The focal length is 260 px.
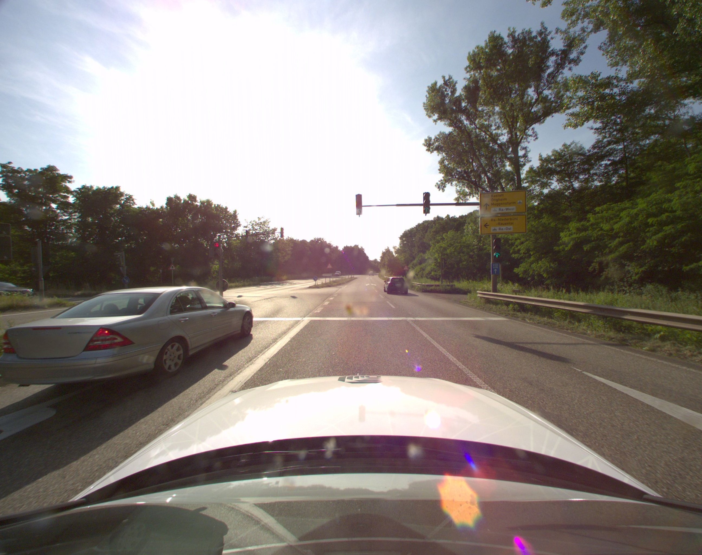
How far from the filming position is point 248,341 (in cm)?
630

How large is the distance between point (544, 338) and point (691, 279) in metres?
20.0

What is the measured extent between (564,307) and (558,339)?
108 inches

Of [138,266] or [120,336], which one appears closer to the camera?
[120,336]

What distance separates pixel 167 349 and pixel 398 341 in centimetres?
442

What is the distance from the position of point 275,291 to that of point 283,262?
37125 millimetres

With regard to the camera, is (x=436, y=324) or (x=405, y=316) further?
(x=405, y=316)

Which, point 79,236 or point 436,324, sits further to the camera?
point 79,236

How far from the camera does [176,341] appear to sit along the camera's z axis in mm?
4276

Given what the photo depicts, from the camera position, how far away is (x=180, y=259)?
40.5 meters

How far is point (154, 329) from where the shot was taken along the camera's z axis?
12.7ft

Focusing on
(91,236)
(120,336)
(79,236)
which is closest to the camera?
(120,336)

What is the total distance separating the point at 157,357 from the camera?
3.85 m

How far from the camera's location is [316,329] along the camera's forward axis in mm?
7497

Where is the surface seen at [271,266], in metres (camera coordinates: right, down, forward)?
(-18.59, -2.13, 57.73)

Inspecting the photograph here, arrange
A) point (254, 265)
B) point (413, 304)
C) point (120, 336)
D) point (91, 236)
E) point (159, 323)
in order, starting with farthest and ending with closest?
point (254, 265) → point (91, 236) → point (413, 304) → point (159, 323) → point (120, 336)

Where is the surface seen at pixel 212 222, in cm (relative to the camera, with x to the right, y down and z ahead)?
(-2365, -866, 4322)

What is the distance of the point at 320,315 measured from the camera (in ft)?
33.6

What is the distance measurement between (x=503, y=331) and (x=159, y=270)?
42.4 m

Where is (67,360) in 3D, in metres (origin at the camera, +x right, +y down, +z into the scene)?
(-3.48, 1.01, 3.17)

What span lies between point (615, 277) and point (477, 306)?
15853 millimetres

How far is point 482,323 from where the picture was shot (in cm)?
841

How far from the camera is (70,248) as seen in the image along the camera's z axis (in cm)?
3487
